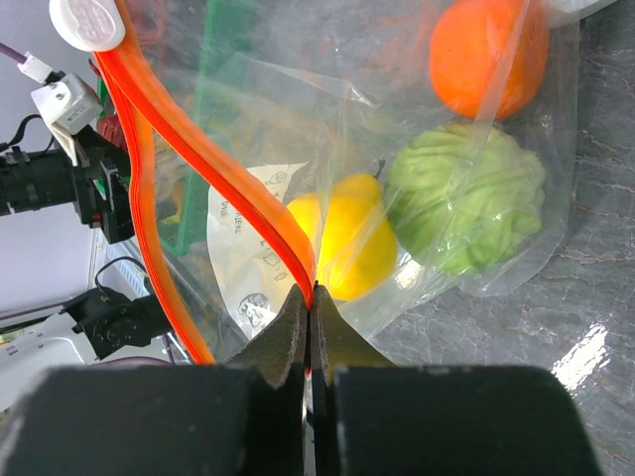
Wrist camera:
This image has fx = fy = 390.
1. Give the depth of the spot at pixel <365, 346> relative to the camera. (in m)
0.087 meters
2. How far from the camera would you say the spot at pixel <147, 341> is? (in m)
0.532 meters
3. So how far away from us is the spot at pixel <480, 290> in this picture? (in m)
0.302 meters
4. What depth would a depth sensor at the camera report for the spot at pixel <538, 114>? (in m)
0.262 meters
